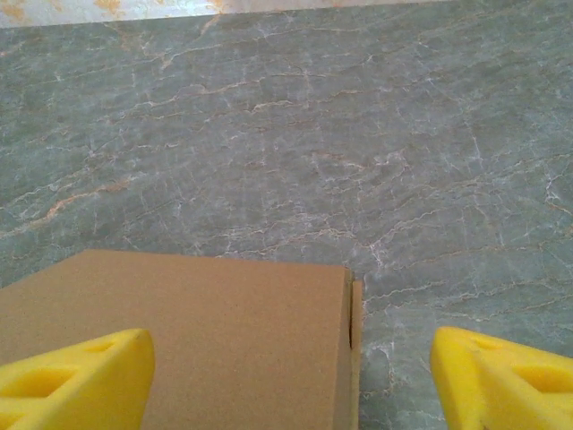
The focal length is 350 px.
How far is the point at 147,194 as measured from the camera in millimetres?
322

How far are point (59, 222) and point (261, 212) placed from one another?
192 mm

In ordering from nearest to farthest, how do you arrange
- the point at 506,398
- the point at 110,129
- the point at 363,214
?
the point at 506,398 < the point at 363,214 < the point at 110,129

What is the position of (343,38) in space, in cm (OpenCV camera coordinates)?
(5.8, -19.0, 37.9)

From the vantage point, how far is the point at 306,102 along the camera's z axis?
1.130ft

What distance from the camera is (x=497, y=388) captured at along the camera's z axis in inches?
2.57

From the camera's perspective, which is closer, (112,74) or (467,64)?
(467,64)

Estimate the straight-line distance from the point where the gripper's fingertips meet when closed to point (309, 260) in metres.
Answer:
0.179

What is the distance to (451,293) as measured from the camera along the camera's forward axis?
0.806ft

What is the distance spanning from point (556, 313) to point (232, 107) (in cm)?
31.8

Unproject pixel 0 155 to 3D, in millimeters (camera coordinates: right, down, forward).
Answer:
(-311, -61, 372)

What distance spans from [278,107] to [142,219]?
0.166 meters

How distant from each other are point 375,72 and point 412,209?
0.513ft

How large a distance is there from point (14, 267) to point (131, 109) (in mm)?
188

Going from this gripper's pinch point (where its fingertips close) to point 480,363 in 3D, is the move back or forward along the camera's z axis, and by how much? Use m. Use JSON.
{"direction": "back", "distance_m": 0.022}

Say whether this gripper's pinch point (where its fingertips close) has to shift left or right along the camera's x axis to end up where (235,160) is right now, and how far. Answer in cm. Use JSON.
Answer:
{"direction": "left", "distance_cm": 5.1}

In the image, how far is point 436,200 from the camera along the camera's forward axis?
0.915 feet

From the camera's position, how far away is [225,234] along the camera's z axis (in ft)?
0.957

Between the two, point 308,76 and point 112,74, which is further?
point 112,74

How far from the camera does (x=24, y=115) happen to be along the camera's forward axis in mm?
397

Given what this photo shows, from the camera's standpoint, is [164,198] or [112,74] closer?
[164,198]

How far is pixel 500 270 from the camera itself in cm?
24.8

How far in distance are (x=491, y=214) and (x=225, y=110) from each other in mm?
260

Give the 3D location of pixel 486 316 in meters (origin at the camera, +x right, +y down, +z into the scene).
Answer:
(0.134, 0.071, 0.236)

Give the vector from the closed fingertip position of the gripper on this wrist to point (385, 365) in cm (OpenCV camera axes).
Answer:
(6.3, 6.6, 13.8)

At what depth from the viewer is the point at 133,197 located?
322 millimetres

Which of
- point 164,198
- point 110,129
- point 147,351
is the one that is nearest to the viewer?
point 147,351
